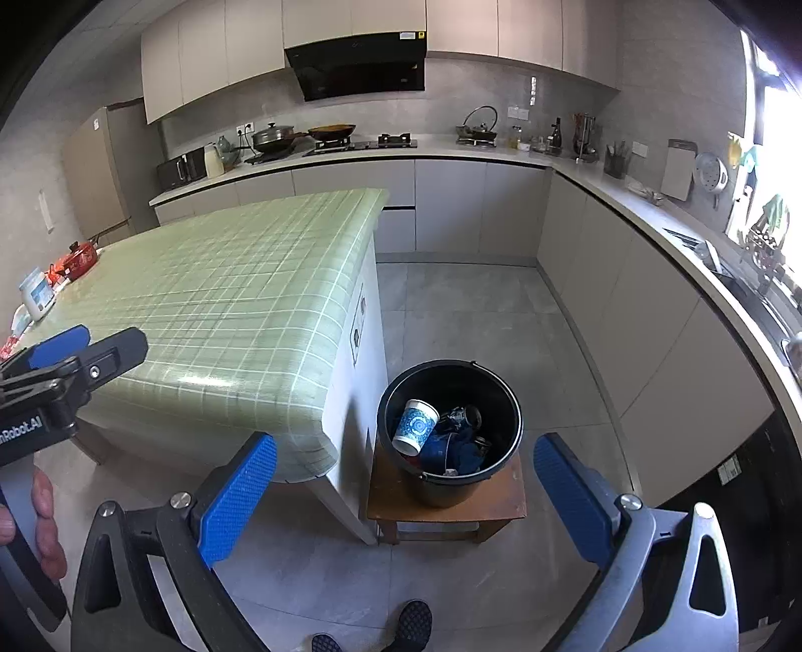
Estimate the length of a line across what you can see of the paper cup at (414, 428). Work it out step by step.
Physical size ~ 5.7 cm
Edges: (399, 421), (428, 436)
Apparent size = sqrt((428 - 399)**2 + (436 - 421)**2) = 33 px
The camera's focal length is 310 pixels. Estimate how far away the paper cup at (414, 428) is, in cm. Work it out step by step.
Distance = focal length * physical size / apparent size = 310 * 5.7 / 33 = 53.5 cm
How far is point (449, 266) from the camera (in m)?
2.018
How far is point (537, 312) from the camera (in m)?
1.661
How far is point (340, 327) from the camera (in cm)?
37.1
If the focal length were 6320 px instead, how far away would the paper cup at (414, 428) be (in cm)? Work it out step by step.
Distance = focal length * physical size / apparent size = 6320 * 5.7 / 33 = 1091.6 cm
